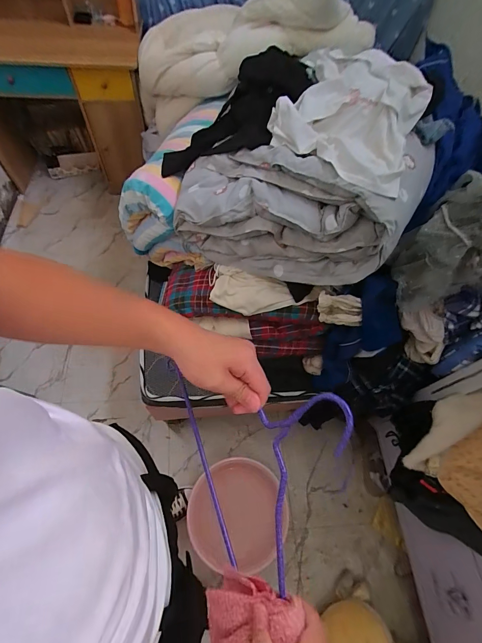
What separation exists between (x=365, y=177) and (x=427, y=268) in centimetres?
26.7

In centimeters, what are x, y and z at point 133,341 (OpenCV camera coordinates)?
(-13.1, 2.5, 38.3)

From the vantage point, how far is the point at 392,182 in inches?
25.76

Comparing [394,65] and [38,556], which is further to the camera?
[394,65]

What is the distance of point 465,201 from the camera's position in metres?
0.70

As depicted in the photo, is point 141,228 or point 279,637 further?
point 141,228

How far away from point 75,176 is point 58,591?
2.16 meters

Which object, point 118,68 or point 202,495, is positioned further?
point 118,68

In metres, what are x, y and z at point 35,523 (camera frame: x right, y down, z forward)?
(-0.145, 0.143, 0.222)

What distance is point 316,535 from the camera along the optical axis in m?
1.19

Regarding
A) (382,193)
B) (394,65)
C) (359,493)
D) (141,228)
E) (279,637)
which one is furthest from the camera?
(359,493)

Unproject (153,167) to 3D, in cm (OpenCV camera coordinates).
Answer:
(-26.6, -46.9, 95.7)

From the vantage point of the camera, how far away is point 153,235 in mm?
1042

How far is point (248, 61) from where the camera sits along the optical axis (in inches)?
33.95

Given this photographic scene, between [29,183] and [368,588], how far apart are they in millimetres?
2516

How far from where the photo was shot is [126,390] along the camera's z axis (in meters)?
1.43

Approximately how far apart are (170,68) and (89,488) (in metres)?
1.26

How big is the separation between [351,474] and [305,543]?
318mm

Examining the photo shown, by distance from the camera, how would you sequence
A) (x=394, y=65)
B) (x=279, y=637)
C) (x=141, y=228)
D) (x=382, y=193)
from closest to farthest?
1. (x=279, y=637)
2. (x=382, y=193)
3. (x=394, y=65)
4. (x=141, y=228)

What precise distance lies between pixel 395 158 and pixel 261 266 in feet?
1.31

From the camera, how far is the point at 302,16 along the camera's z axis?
843mm

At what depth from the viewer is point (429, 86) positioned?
70.8 centimetres

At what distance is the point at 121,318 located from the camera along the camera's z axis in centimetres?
37.0
